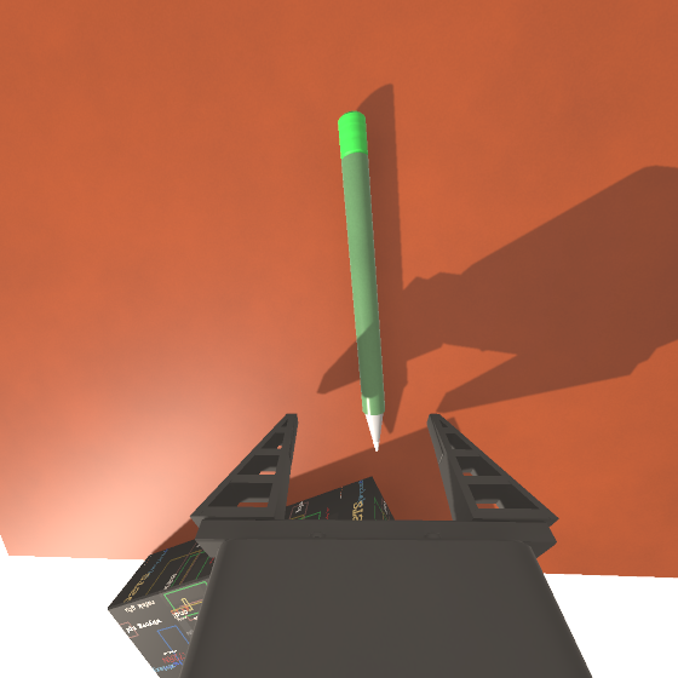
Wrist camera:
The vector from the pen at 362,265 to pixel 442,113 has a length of 66 mm.
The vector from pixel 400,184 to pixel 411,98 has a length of 30 mm.
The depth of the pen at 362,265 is 107 mm.
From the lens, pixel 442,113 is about 103 mm away.
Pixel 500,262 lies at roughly 111 mm from the camera.
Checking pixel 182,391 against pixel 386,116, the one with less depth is pixel 386,116.
